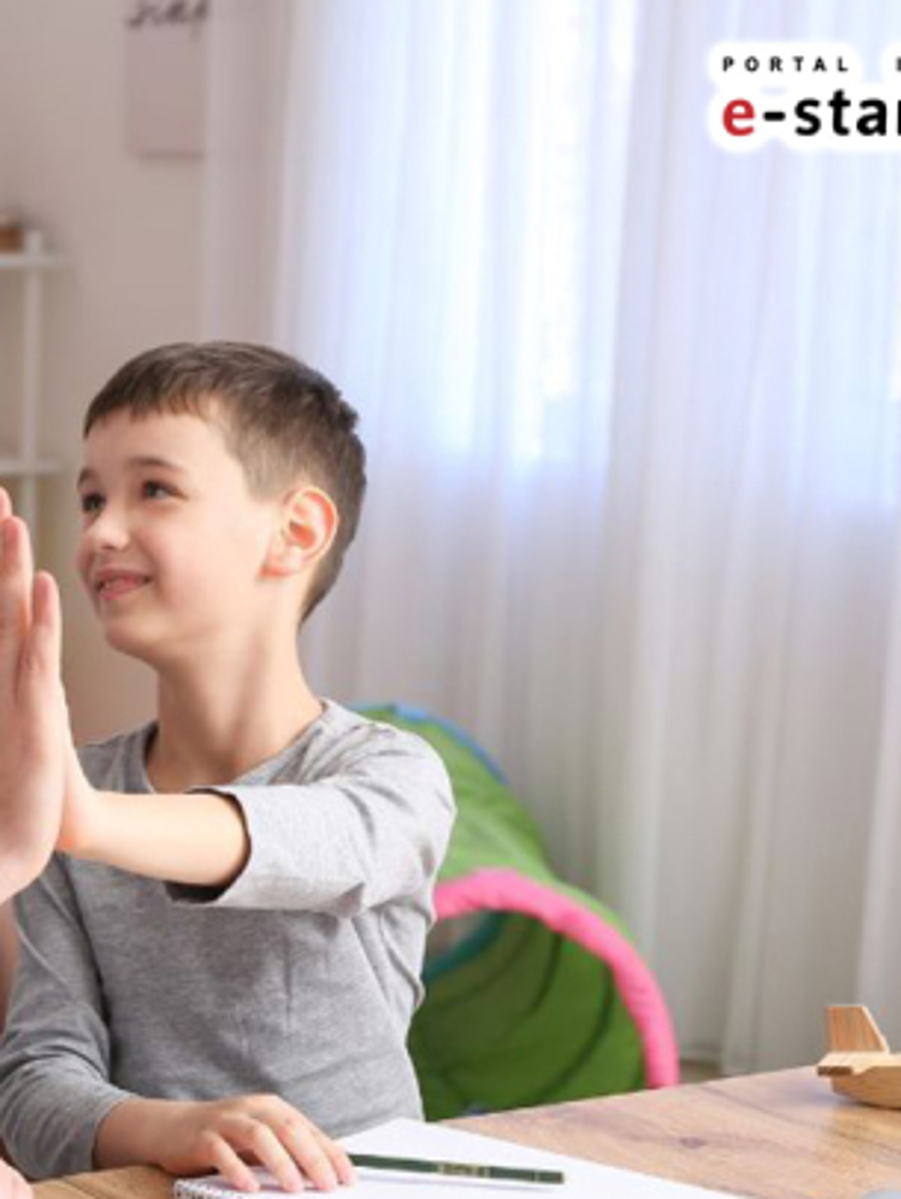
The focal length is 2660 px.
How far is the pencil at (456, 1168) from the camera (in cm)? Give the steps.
Opposite edges: (349, 1161), (565, 1180)
Physical size parallel to the image plane ≈ 12.1 cm
Size in the image = √((565 − 349)² + (1180 − 1161)²) = 217 px
Distance from the camera = focal length × physical size ÷ size in the image = 2660 × 12.1 ÷ 217 = 148.3 cm
